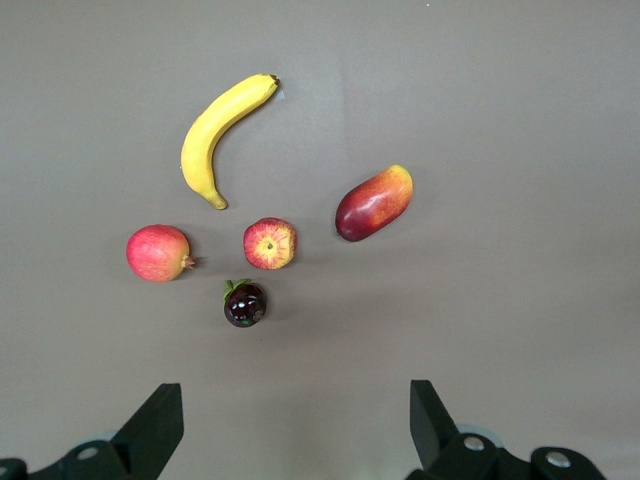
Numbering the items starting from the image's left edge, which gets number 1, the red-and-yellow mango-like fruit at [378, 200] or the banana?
the banana

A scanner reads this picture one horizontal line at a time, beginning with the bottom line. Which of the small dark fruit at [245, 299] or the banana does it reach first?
the small dark fruit

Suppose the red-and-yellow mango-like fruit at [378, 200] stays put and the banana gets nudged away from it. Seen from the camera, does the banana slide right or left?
left

